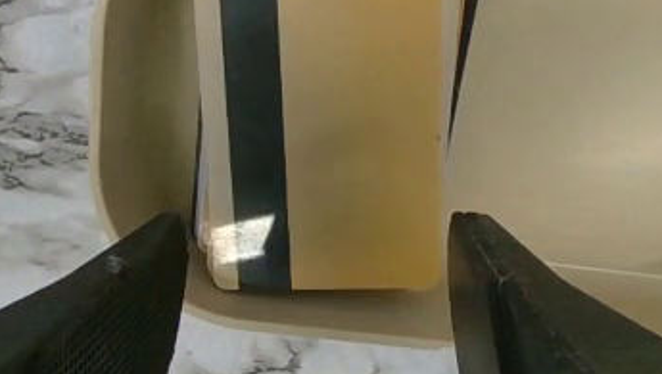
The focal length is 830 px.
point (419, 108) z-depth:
0.186 metres
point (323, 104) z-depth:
0.187 metres
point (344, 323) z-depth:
0.196 metres
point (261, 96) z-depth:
0.187 metres
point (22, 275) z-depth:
0.244 metres
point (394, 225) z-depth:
0.195 metres
